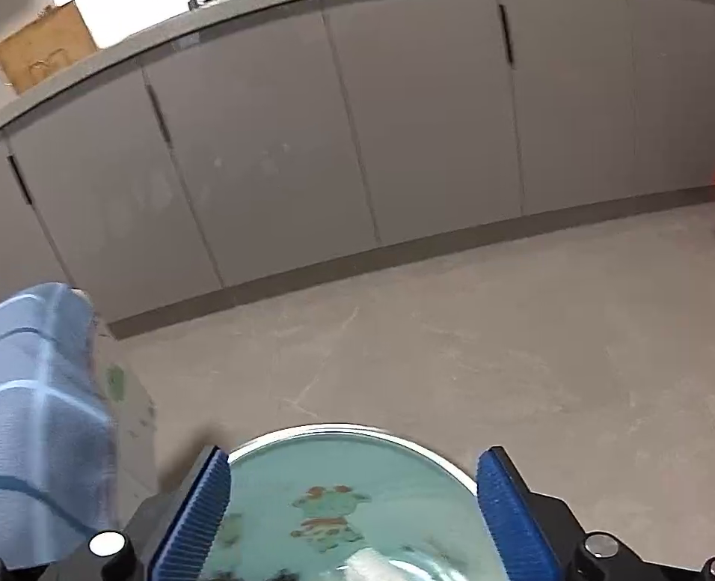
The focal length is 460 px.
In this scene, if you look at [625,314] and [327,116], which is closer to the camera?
[625,314]

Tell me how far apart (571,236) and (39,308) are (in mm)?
1256

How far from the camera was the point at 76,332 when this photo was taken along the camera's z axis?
1.507ft

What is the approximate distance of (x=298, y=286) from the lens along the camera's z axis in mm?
1247

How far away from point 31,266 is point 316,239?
828 mm

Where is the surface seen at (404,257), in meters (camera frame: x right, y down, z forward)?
(0.125, -0.090, 1.238)

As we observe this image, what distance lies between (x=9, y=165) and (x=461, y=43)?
3.831 ft

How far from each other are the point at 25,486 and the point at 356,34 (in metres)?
1.02

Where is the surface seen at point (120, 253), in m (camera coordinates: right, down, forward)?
(-0.627, -0.111, 1.113)

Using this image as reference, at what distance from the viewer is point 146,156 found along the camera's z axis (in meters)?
1.00

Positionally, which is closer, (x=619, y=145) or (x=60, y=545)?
(x=60, y=545)

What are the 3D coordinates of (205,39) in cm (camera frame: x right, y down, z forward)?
(-33.2, -56.8, 88.4)

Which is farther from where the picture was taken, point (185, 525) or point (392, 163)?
point (392, 163)

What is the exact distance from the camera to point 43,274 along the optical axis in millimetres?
1100

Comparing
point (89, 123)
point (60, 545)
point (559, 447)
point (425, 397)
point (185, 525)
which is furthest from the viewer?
point (89, 123)

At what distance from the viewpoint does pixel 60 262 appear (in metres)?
1.09

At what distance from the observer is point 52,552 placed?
171mm

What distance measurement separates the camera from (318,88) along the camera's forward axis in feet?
3.22

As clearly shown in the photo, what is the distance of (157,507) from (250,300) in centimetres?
119.8

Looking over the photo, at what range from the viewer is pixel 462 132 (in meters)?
1.07

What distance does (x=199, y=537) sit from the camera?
3.26 inches

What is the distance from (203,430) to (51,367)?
63.8 cm

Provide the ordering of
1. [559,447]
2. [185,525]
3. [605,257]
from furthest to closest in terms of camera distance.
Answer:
[605,257], [559,447], [185,525]
